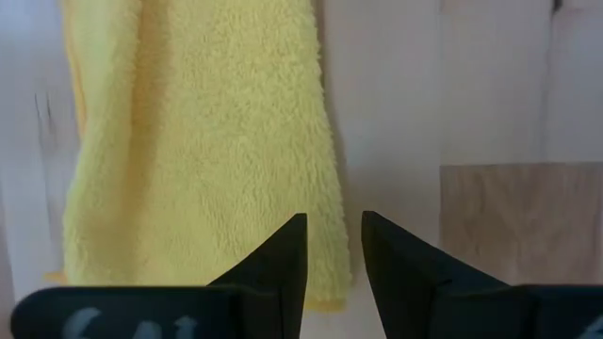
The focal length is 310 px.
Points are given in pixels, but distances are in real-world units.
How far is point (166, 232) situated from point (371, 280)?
10.3 cm

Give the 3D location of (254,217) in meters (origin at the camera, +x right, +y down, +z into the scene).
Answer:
(-0.021, 0.019, 0.132)

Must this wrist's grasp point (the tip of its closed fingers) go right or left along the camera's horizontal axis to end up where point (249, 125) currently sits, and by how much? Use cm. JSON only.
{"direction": "left", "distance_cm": 3.3}

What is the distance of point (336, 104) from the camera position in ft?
0.391

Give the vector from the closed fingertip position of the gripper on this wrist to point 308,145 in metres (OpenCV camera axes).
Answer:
(-0.008, -0.030, 0.013)

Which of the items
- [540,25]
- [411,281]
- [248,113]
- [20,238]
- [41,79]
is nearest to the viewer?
[411,281]

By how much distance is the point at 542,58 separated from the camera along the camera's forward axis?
0.096 metres

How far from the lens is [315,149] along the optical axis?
0.121m

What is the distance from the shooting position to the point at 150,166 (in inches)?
5.80

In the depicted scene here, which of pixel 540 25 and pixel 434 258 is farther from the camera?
pixel 540 25

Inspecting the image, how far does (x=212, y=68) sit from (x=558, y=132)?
0.428 feet

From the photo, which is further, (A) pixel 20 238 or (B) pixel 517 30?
(A) pixel 20 238

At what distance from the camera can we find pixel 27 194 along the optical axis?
0.627 feet

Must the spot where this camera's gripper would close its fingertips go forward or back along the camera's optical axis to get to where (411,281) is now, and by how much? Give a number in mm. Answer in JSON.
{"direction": "back", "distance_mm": 44}

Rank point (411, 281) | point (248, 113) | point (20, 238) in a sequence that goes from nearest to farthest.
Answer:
point (411, 281) < point (248, 113) < point (20, 238)

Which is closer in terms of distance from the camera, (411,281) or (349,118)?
(411,281)

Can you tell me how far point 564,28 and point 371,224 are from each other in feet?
0.278

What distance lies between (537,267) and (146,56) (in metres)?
0.180

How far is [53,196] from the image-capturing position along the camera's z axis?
18.3cm

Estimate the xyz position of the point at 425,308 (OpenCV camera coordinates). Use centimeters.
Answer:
(2.4, 2.7, 6.0)

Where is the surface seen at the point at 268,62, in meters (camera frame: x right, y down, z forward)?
(-0.015, -0.045, 0.124)

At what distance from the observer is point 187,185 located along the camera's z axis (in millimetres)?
142

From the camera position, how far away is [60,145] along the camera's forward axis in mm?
176

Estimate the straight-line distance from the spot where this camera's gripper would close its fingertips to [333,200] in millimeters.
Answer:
14

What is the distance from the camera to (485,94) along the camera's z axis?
0.334 ft
